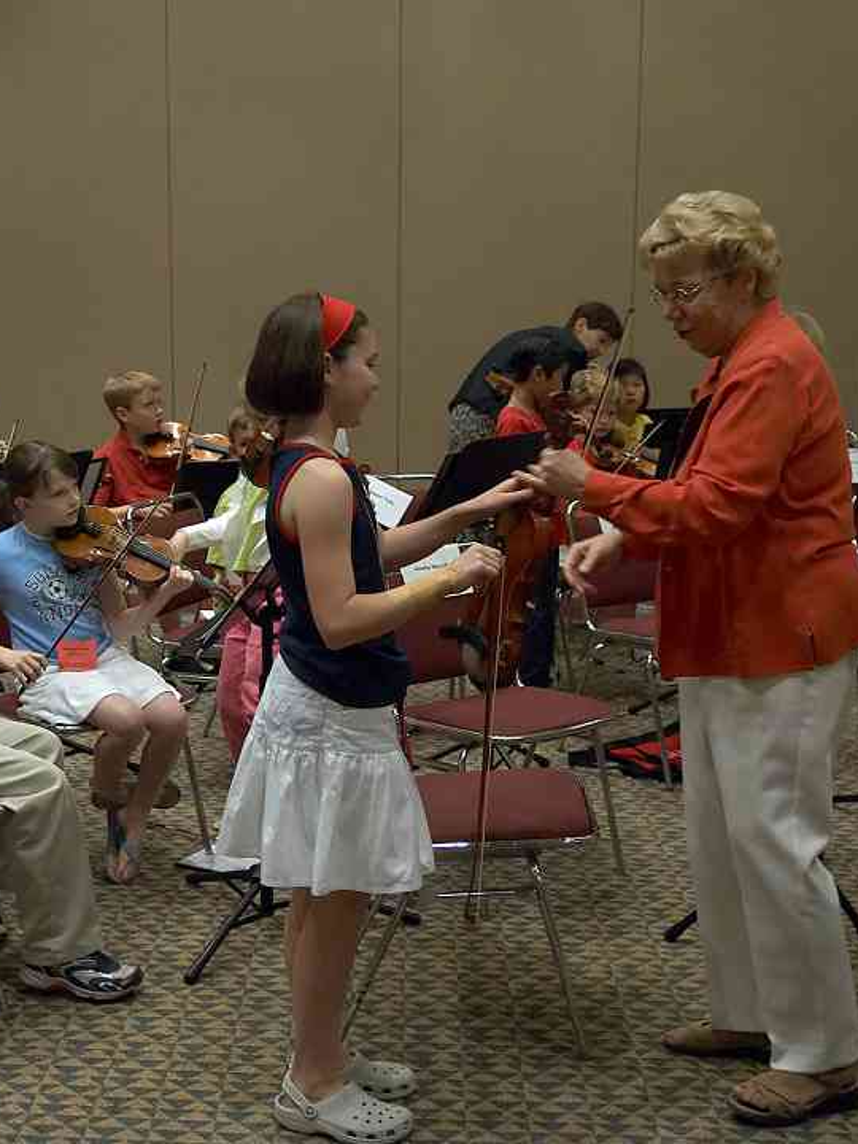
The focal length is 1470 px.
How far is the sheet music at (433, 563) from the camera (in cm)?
451.2
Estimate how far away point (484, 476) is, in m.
3.014
